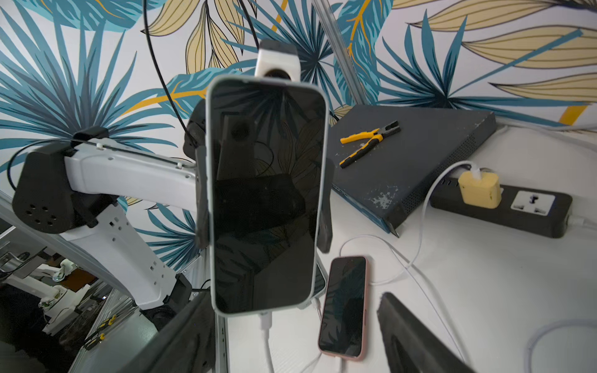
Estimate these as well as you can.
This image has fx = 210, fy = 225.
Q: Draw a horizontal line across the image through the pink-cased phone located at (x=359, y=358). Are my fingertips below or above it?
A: The fingertips appear above the pink-cased phone located at (x=359, y=358) in the image.
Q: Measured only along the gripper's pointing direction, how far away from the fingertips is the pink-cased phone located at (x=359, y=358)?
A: About 9.5 cm.
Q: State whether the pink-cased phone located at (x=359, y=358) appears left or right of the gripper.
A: Should be right.
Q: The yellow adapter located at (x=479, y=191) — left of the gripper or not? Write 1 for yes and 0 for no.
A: 0
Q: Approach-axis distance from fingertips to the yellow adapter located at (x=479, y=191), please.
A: Close to 20.4 cm.
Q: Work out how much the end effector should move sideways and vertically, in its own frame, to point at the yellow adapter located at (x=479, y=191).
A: The gripper should go 26.5 cm right and 5.5 cm down.
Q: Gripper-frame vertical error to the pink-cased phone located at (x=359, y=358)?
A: It's 24.0 cm down in the gripper's frame.
